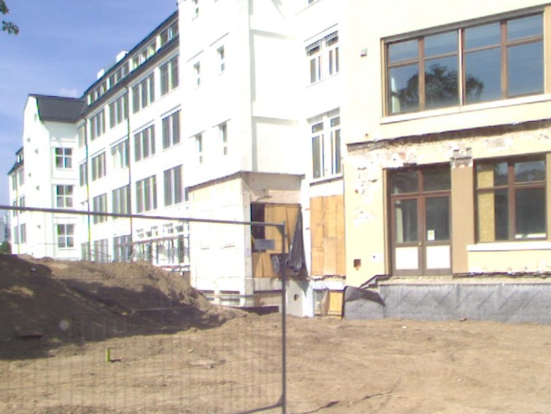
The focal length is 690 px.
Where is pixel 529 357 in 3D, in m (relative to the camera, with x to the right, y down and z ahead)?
(4.20, 2.38, 11.26)

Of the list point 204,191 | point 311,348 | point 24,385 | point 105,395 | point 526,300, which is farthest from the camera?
point 204,191

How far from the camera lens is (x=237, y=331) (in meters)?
15.6

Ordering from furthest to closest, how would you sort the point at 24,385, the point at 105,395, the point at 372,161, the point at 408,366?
the point at 372,161 → the point at 408,366 → the point at 24,385 → the point at 105,395

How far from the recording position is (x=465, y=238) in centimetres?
2208

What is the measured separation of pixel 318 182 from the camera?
35876 mm

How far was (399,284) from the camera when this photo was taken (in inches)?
912

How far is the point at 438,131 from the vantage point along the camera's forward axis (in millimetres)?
22660

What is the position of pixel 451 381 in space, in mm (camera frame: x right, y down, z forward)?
(2380, 2263, 9214)

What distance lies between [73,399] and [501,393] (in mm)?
5256

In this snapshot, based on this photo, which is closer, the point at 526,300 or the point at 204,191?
the point at 526,300

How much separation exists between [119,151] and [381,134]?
44.4 meters

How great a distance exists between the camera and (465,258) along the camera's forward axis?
72.2ft

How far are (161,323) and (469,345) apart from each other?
9311 millimetres

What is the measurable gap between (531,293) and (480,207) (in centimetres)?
309

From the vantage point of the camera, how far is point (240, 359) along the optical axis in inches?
431

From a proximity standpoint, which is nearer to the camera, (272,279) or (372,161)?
(372,161)

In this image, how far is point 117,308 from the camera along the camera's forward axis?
19706 millimetres

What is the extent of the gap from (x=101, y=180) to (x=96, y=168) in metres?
2.65

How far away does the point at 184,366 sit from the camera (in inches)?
410

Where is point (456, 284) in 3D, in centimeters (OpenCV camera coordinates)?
(583, 238, 2212)

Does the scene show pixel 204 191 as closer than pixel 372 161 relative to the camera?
No

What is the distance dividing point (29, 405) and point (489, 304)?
1696 centimetres
